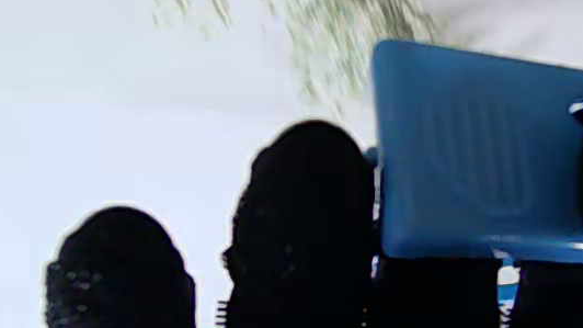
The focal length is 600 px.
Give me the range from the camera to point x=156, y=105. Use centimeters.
Maybe 62.7 centimeters.
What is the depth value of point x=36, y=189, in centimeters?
About 68.4 centimeters.
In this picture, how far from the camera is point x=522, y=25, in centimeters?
Somewhere near 52.8 centimeters.
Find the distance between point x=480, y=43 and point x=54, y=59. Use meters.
My estimate is 0.403 meters.
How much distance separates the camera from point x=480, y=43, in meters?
I'd estimate 0.540 meters.
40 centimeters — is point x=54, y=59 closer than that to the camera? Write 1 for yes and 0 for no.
0
